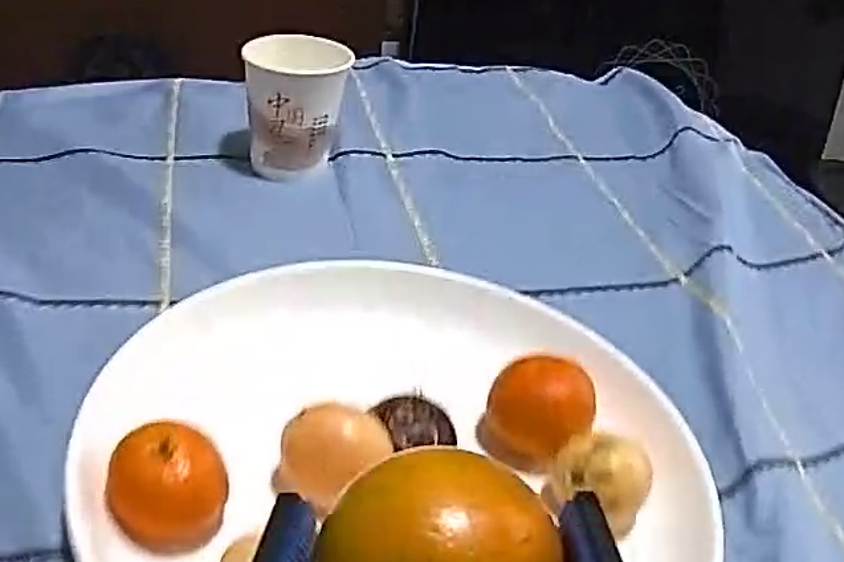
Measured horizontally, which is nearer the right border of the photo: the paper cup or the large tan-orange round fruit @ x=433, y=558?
The large tan-orange round fruit
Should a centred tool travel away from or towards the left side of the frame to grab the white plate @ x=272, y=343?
Towards
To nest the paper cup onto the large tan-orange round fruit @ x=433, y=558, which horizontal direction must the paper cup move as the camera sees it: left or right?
Right
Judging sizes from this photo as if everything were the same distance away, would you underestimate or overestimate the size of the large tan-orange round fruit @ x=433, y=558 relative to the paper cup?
Overestimate
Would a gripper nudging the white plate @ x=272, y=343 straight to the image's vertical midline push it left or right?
Right
